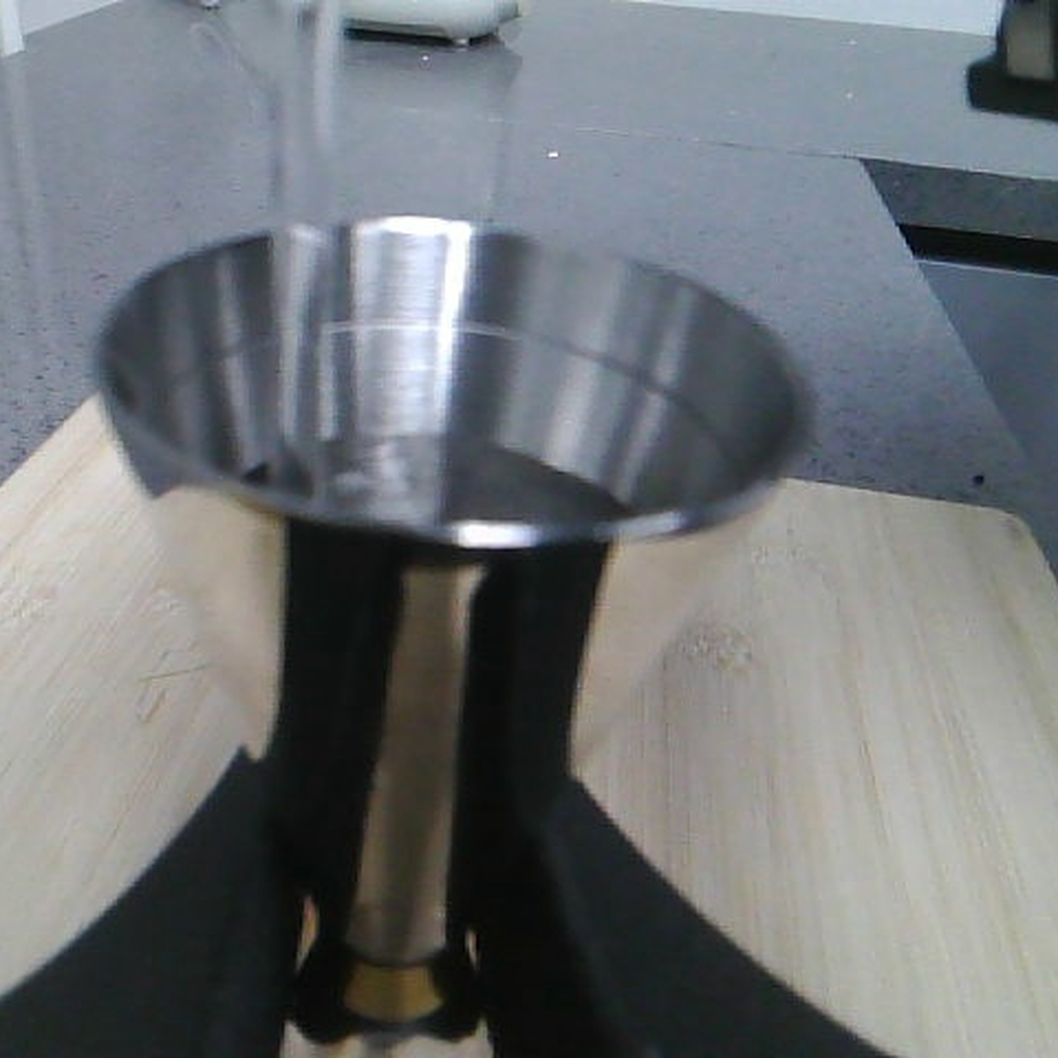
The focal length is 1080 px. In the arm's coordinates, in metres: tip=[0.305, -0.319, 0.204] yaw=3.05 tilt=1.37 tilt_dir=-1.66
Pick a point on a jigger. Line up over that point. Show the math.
Jigger: at (411, 430)
Where the gripper would land: (396, 793)
Gap right in the image ~ 0.001 m
Gap up in the image ~ 0.004 m
Image right, in the arm's axes = (cos(yaw), sin(yaw)) = (cos(3.05), sin(3.05)) = (-0.996, 0.091)
Image up, in the arm's axes = (-sin(yaw), cos(yaw)) = (-0.091, -0.996)
Move = gap right * image right + gap up * image up = 0.001 * (-0.996, 0.091) + 0.004 * (-0.091, -0.996) = (-0.001, -0.004) m
New position = tip + move = (0.305, -0.319) + (-0.001, -0.004) = (0.304, -0.323) m
Distance to move = sqrt((-0.001)**2 + (-0.004)**2) = 0.004 m
Already lined up (within 0.02 m)? 0.004 < 0.02, so yes
